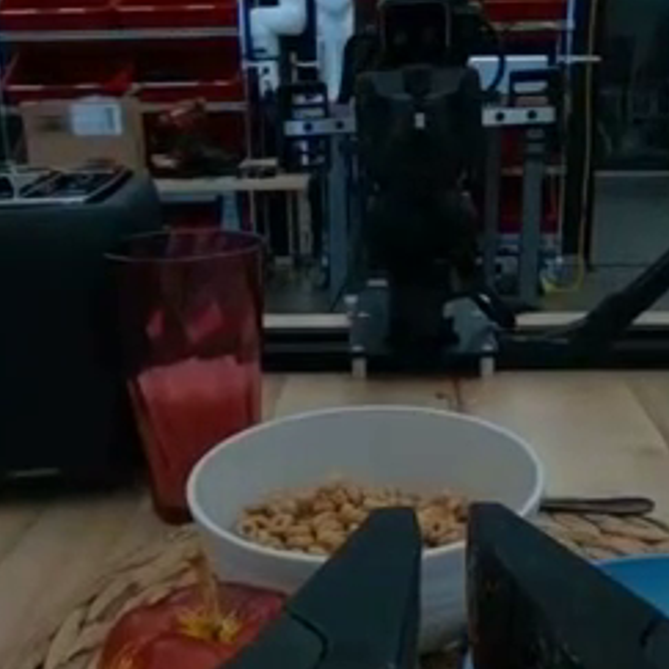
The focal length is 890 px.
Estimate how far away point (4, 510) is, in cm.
53.8
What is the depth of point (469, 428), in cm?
43.6
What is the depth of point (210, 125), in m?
3.20
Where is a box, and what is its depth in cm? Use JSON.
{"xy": [83, 130], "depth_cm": 284.0}
